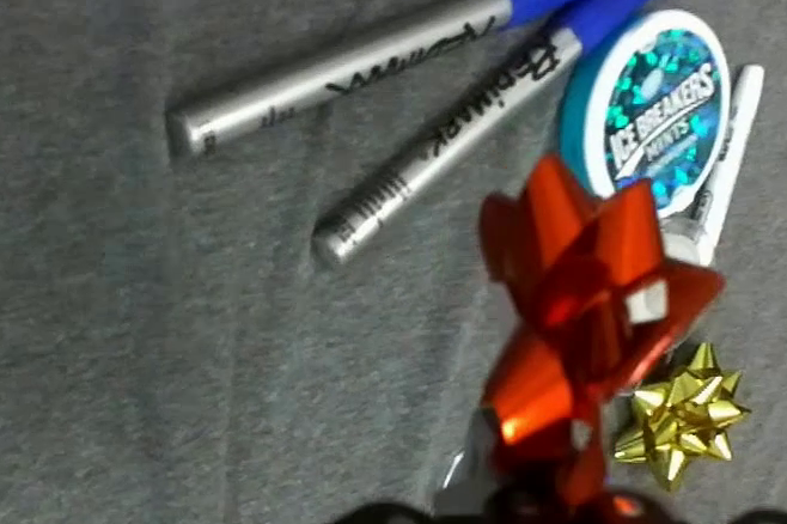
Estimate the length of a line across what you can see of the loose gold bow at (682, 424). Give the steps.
Real size ≈ 6.6 cm
Edges: (640, 464), (737, 372)
Size in the image = sqrt((737 - 640)^2 + (464 - 372)^2) = 134 px
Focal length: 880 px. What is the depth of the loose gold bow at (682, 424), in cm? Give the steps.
Distance = focal length * real size / size in the image = 880 * 6.6 / 134 = 43.3 cm
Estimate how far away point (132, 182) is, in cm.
25.3
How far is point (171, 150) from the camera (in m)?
0.256
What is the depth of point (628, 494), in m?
0.130
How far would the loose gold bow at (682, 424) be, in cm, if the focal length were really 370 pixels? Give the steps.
Distance = focal length * real size / size in the image = 370 * 6.6 / 134 = 18.2 cm
